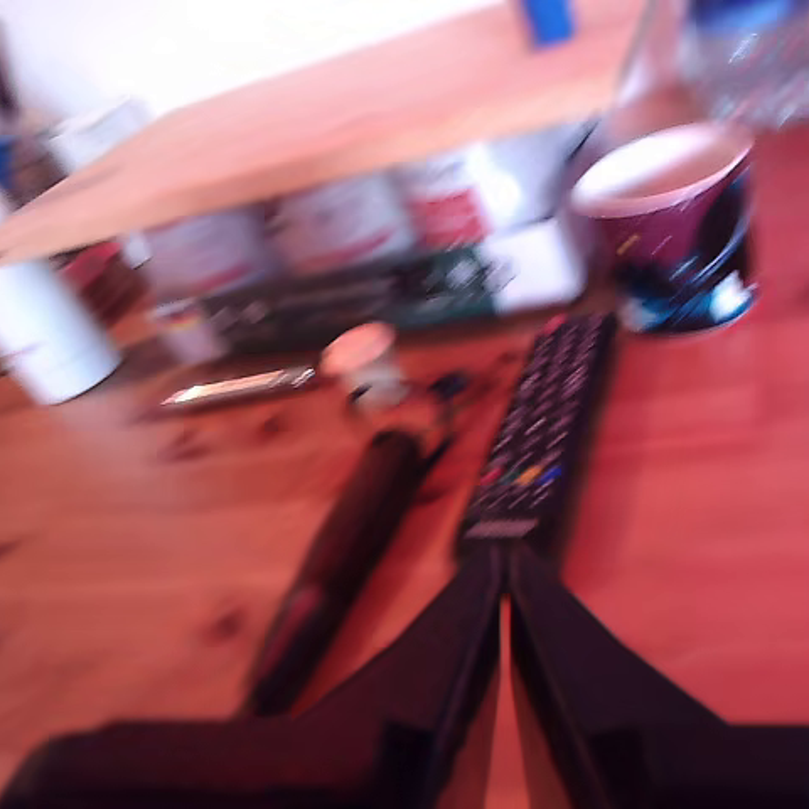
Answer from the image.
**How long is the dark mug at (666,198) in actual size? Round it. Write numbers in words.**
Eleven centimetres

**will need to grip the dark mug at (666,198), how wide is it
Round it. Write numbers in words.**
Seven centimetres

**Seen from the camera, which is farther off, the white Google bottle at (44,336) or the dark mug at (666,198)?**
The white Google bottle

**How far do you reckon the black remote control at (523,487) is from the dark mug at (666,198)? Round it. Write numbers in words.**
Fifteen centimetres

